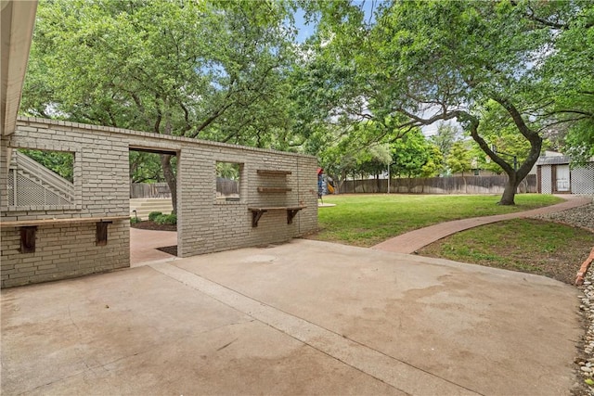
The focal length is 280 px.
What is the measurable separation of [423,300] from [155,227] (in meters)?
10.3

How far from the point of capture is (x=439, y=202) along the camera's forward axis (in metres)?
15.4

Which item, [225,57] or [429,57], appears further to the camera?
[225,57]

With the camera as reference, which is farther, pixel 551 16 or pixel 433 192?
pixel 433 192

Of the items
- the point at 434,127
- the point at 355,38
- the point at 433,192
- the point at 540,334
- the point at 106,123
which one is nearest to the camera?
the point at 540,334

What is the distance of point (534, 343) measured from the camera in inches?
96.7

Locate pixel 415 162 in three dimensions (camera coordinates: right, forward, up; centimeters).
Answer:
(1202, 2883, 358)

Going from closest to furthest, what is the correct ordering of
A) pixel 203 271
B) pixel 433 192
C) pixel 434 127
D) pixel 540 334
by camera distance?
1. pixel 540 334
2. pixel 203 271
3. pixel 433 192
4. pixel 434 127

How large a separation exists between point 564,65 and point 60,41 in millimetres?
12176

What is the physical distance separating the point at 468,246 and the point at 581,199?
1414 centimetres

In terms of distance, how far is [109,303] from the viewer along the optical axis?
337 centimetres

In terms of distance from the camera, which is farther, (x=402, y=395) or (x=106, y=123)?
(x=106, y=123)

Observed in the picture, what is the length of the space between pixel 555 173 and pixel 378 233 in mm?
21798

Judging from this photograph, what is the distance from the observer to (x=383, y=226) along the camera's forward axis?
29.3 ft

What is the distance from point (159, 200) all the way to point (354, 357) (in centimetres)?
1485

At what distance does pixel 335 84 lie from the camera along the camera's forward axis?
809cm

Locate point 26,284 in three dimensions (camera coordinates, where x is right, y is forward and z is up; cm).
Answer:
(-388, 407, -124)

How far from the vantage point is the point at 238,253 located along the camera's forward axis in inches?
245

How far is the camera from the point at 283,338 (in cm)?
257

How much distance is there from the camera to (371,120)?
948 centimetres

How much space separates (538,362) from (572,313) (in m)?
1.44

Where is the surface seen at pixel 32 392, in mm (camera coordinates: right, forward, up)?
(-1719, 1841, -1264)

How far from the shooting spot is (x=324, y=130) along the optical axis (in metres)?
9.53
